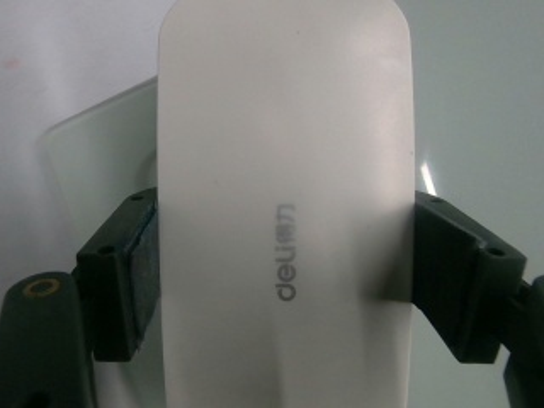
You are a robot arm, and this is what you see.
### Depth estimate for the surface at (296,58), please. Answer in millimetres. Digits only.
84

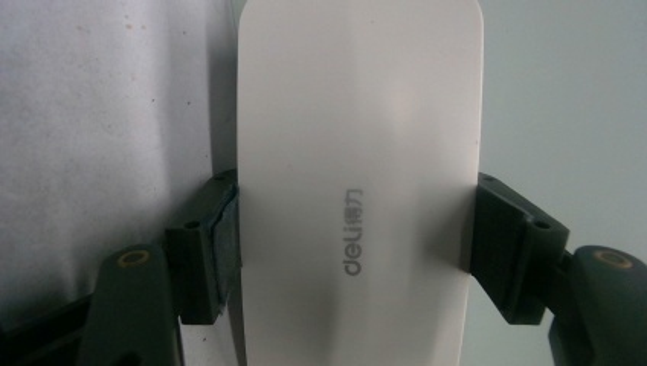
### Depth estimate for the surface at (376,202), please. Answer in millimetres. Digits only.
87

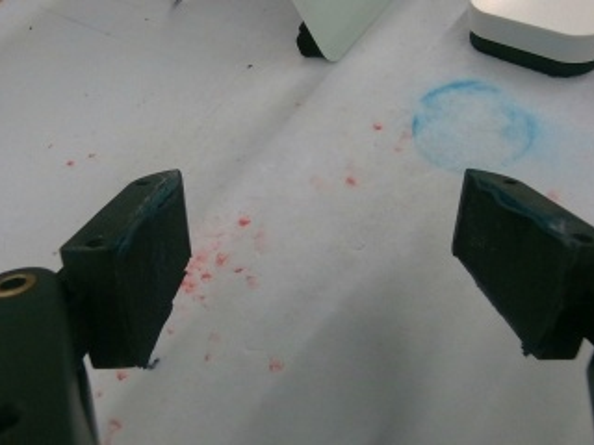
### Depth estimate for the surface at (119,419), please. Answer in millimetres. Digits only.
135

